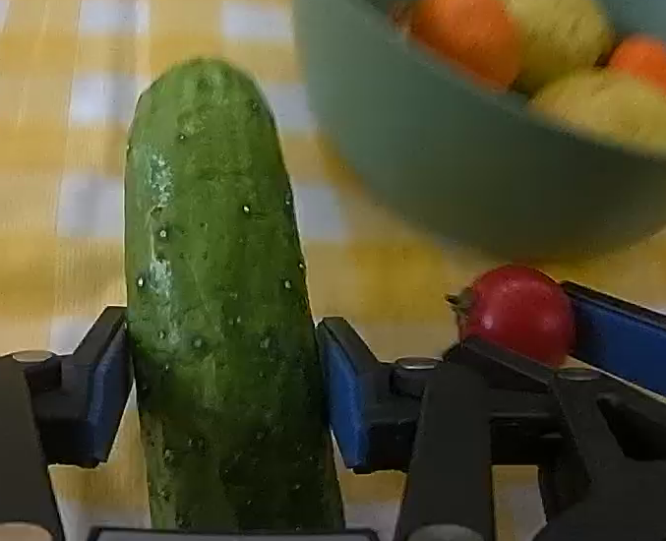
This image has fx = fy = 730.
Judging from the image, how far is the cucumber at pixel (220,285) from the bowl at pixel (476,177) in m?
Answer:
about 0.095 m
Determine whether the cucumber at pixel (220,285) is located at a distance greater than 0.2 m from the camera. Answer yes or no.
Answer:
no
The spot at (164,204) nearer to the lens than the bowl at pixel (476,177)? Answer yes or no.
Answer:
yes
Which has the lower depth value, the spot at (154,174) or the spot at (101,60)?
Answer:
the spot at (154,174)
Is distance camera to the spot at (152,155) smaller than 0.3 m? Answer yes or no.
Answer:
yes
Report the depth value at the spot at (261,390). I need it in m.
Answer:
about 0.129 m
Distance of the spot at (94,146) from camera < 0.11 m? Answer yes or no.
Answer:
no
